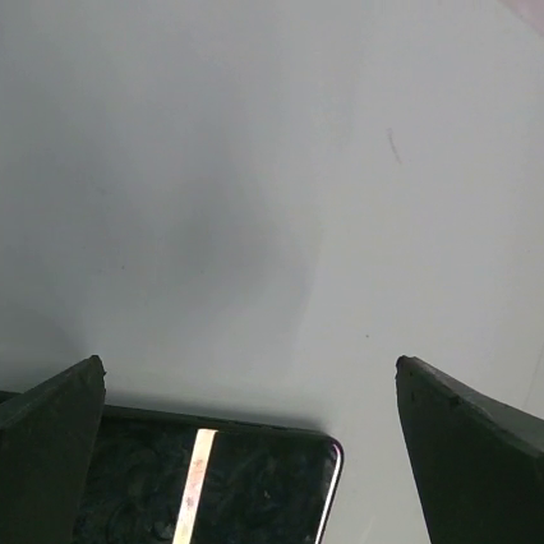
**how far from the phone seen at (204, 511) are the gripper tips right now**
63 mm

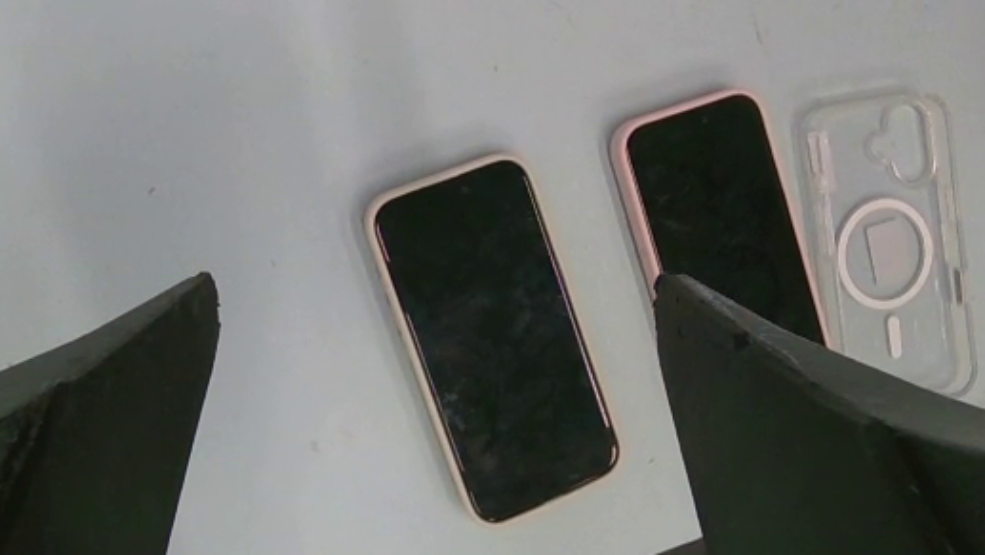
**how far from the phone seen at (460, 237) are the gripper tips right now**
161 mm

